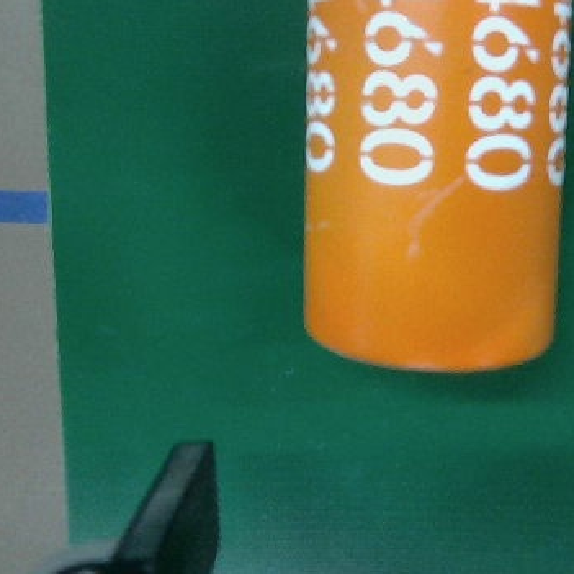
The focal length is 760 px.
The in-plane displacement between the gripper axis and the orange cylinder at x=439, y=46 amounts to 0.3 cm to the left and 8.3 cm up.
